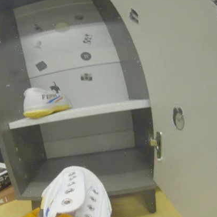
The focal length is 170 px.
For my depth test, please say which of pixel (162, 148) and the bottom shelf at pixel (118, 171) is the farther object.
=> the bottom shelf at pixel (118, 171)
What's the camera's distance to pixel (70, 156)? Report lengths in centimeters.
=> roughly 58.3 centimeters
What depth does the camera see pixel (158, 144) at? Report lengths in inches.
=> roughly 13.4 inches
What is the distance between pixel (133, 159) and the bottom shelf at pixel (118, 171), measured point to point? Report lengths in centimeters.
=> roughly 9.1 centimeters
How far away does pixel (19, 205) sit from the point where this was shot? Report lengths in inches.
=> roughly 17.0 inches
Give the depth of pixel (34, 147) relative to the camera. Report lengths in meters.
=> roughly 0.482 meters
